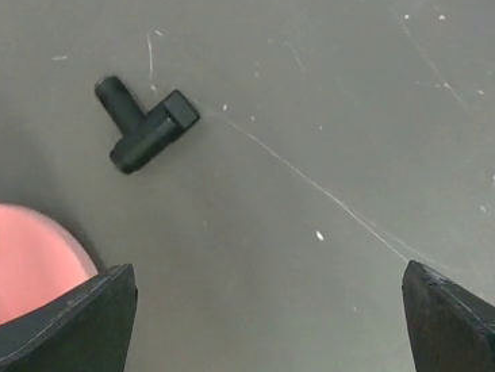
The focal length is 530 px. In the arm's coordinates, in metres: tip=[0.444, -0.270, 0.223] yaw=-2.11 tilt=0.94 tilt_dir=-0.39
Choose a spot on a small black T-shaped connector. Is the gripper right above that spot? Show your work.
Small black T-shaped connector: pixel (146, 131)
Spot straight below the gripper: (333, 256)
Offset right in the picture: about -0.116 m
Offset up in the picture: about 0.081 m
Picture right, in the arm's axes = (cos(yaw), sin(yaw)) = (cos(-2.11), sin(-2.11)) = (-0.513, -0.858)
Picture up, in the arm's axes = (-sin(yaw), cos(yaw)) = (0.858, -0.513)
Move = offset right * picture right + offset up * picture up = -0.116 * (-0.513, -0.858) + 0.081 * (0.858, -0.513) = (0.129, 0.058) m
New position = tip + move = (0.444, -0.270) + (0.129, 0.058) = (0.573, -0.212) m
Distance to move = sqrt(0.129^2 + 0.058^2) = 0.141 m
Lined up (within 0.02 m)? 0.141 >= 0.02, so no
